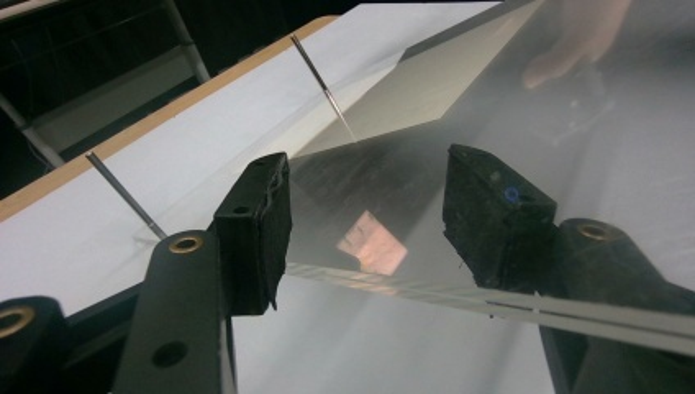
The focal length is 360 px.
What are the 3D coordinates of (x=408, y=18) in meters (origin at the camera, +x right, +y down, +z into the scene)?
(0.092, -0.268, 0.532)

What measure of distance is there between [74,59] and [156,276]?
1918 millimetres

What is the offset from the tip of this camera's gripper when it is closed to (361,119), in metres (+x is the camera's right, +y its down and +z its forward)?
(0.008, -0.070, 0.234)

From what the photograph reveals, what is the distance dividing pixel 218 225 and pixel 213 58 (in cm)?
229.3

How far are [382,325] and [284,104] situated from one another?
0.941ft

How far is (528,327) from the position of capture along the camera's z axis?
16.8 cm

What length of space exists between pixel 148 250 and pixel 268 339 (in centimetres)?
13.0

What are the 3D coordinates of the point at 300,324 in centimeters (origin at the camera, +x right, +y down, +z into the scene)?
(-2.5, 6.8, 19.1)

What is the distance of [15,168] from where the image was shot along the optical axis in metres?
1.373

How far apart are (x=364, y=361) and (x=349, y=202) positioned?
4.53 inches

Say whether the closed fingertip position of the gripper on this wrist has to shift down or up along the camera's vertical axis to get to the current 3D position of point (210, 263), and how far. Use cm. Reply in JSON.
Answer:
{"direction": "down", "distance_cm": 1.8}

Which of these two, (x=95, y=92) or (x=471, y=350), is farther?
(x=95, y=92)

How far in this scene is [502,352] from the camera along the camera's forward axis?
162 millimetres

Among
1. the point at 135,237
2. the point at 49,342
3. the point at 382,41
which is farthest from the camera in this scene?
the point at 382,41

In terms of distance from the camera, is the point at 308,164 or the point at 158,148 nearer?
the point at 308,164

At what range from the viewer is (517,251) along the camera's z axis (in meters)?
0.078

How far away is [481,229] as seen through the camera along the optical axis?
0.089 metres

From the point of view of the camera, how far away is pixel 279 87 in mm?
431

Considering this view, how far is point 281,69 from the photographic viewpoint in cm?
47.7

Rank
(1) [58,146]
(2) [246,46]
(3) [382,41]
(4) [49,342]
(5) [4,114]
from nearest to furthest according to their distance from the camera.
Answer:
1. (4) [49,342]
2. (3) [382,41]
3. (5) [4,114]
4. (1) [58,146]
5. (2) [246,46]

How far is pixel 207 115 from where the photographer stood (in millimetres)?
411

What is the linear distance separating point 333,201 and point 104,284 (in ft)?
0.547

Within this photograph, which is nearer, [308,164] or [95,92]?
[308,164]

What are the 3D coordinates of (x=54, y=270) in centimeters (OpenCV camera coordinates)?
(-21.6, 5.4, 26.1)

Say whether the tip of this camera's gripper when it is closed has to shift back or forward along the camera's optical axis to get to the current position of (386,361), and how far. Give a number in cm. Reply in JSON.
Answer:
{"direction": "forward", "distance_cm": 6.0}

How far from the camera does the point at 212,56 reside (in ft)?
6.777

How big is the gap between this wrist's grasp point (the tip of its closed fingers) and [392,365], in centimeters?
10.3
